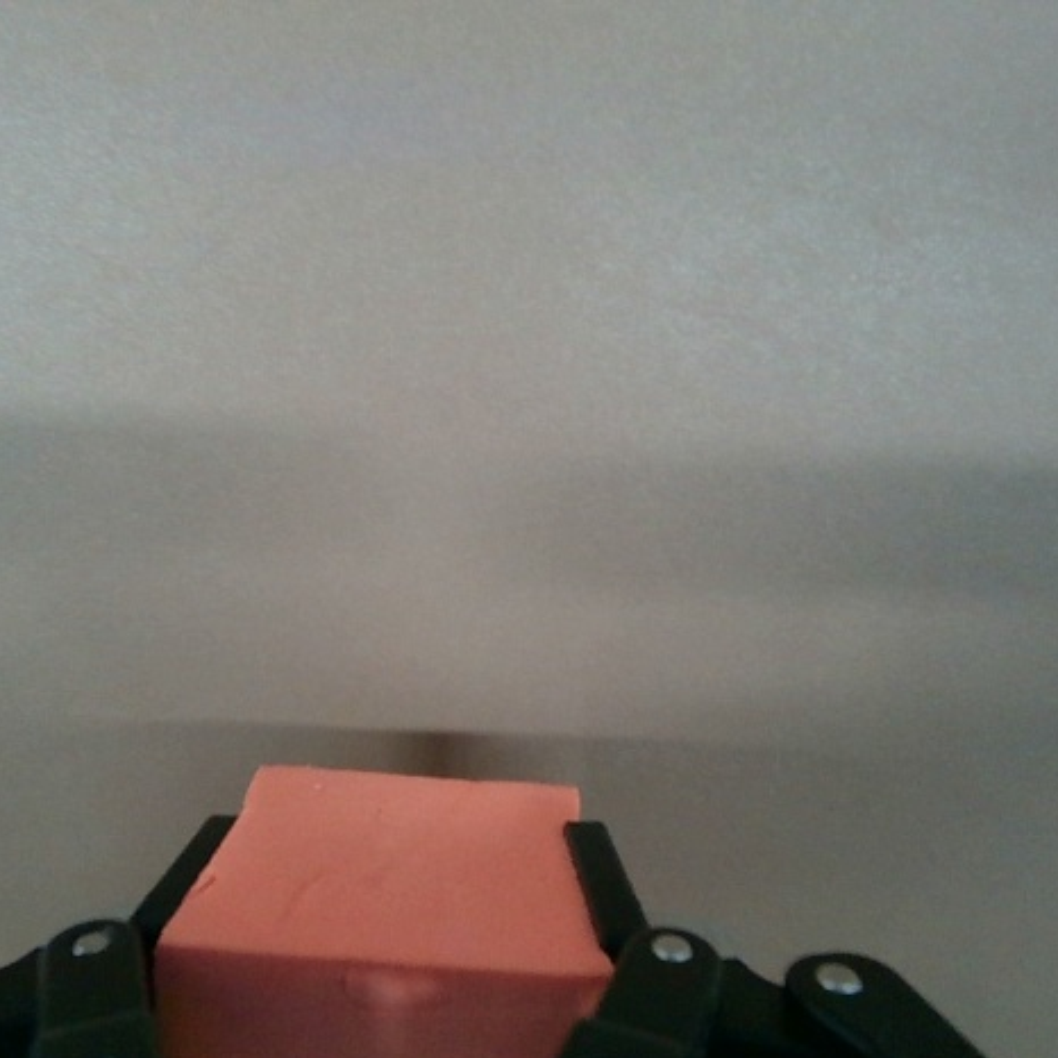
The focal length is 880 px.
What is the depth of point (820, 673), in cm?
20.3
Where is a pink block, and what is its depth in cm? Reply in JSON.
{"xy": [380, 931], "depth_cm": 11.8}
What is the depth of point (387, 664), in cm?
20.1
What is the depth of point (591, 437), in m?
0.191
